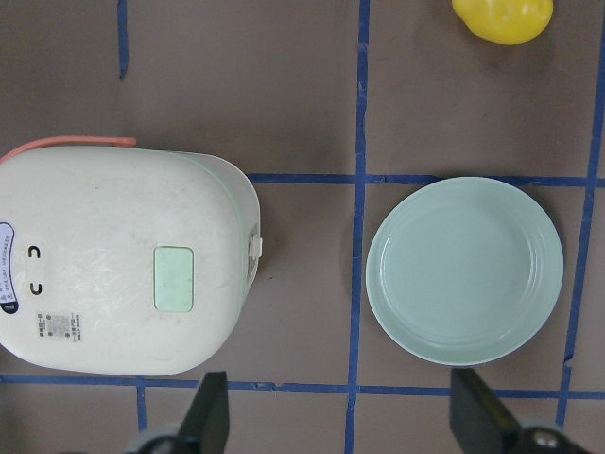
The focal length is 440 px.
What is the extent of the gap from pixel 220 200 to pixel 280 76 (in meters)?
0.201

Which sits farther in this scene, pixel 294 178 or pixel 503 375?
pixel 503 375

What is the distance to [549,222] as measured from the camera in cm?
43.7

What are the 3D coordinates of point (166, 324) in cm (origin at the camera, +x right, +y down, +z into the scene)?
(-9.5, 6.8, 29.5)

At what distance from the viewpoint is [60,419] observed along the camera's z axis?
518mm

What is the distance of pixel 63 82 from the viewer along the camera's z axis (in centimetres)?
44.9

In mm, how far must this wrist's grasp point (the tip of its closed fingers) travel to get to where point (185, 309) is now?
162

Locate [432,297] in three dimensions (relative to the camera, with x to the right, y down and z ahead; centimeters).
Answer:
(13.2, 7.8, 46.4)

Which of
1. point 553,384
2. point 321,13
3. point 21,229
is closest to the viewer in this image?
point 21,229

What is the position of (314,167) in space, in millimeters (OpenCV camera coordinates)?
(6, -59, 455)

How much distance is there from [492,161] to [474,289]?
13.6 centimetres

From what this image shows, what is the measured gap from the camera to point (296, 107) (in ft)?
1.460

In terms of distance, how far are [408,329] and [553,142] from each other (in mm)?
242

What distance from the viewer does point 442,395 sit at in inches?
19.46

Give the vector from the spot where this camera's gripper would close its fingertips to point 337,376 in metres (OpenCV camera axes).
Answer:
(0.023, 0.113, 0.336)

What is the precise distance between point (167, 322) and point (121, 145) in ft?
0.434

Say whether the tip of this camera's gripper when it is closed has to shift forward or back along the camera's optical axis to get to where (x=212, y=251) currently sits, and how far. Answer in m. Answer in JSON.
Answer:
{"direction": "forward", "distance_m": 0.129}

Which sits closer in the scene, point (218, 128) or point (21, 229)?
point (21, 229)

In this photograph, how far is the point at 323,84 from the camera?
0.440 m

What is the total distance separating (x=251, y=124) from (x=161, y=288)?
0.219 meters

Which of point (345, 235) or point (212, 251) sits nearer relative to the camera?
point (212, 251)

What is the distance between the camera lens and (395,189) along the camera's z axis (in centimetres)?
45.6

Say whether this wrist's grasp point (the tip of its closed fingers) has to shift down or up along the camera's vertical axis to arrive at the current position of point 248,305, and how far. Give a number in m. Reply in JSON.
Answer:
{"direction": "down", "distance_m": 0.031}

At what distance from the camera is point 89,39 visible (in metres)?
0.441

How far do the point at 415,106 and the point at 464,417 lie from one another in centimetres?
35.7

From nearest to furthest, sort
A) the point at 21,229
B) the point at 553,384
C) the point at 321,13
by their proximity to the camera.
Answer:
the point at 21,229 < the point at 321,13 < the point at 553,384

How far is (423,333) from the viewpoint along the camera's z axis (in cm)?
46.9
